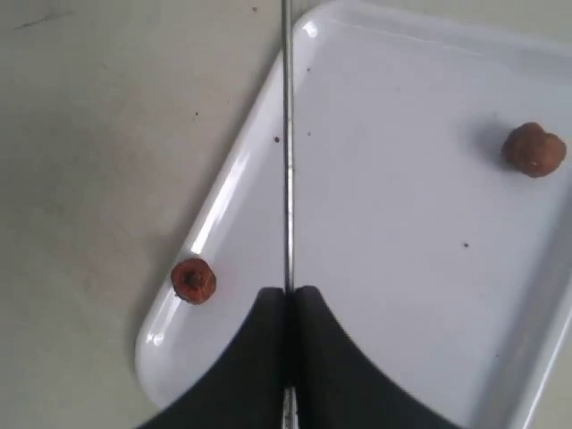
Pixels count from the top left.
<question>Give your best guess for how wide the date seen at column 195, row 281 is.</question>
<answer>Approximately 1 inch.</answer>
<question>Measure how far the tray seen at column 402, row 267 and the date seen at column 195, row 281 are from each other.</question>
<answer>Approximately 5 inches.</answer>
